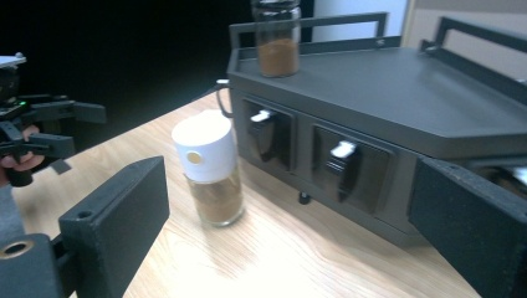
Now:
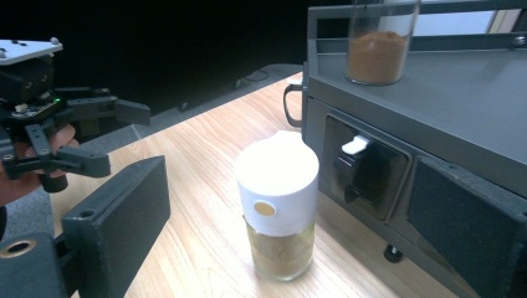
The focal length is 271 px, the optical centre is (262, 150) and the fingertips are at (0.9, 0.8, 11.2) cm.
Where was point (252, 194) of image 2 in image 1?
[184, 147]
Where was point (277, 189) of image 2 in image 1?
[204, 141]
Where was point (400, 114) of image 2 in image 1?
[290, 90]
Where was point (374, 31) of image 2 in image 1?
[273, 39]
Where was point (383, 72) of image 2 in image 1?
[283, 67]
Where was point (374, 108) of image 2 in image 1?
[274, 90]
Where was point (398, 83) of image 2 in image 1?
[296, 75]
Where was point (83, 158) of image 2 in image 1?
[52, 140]
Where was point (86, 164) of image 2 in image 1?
[54, 145]
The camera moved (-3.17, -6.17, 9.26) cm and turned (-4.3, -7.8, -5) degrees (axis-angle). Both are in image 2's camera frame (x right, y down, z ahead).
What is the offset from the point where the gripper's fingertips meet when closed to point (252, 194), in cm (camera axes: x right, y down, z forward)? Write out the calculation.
Match in image 1: (184, 147)
Lens distortion: small
Without the rotation = (184, 147) rotated by (4.3, 7.8, 5) degrees = (224, 122)
Parallax in y = 122 - 194 = -72 px
Pixels from centre = 122 - 150 = -28 px
Depth = (focal length * move down - pixels from centre * move ahead) / parallax = (271 * (-6.17) - (-28) * 9.26) / (-72) = (-1672.07 - (-259.28)) / (-72) = -1412.79 / (-72) = 19.6 cm
Right of the camera = (x - centre x) * depth / focal length = (252 - 262) * 19.6 / 271 = -0.7 cm
Down from the camera = (y - centre y) * depth / focal length = (194 - 150) * 19.6 / 271 = 3.2 cm
From the fingertips = (right, down, depth) - fingertips = (-0.7, 3.2, 19.6) - (0.9, 0.8, 11.2) = (-1.6, 2.4, 8.4) cm
Between the fingers? no
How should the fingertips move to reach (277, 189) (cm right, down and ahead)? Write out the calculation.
Match in image 1: (204, 141)
Lens distortion: small
Without the rotation = (204, 141) rotated by (4.3, 7.8, 5) degrees = (243, 118)
Parallax in y = 118 - 189 = -71 px
Pixels from centre = 118 - 150 = -32 px
Depth = (focal length * move down - pixels from centre * move ahead) / parallax = (271 * (-6.17) - (-32) * 9.26) / (-71) = (-1672.07 - (-296.32)) / (-71) = -1375.75 / (-71) = 19.4 cm
Right of the camera = (x - centre x) * depth / focal length = (277 - 262) * 19.4 / 271 = 1.1 cm
Down from the camera = (y - centre y) * depth / focal length = (189 - 150) * 19.4 / 271 = 2.8 cm
From the fingertips = (right, down, depth) - fingertips = (1.1, 2.8, 19.4) - (0.9, 0.8, 11.2) = (0.2, 2.0, 8.2) cm
Between the fingers? no
